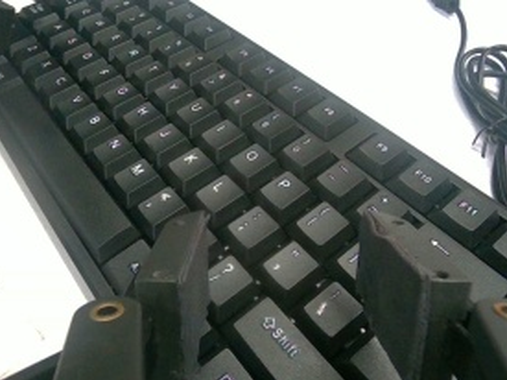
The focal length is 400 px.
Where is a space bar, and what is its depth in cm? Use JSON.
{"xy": [98, 218], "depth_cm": 14.5}
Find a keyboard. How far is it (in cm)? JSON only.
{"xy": [157, 122], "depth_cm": 17.0}
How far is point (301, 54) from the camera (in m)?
0.228
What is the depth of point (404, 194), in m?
0.143
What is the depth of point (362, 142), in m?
0.158
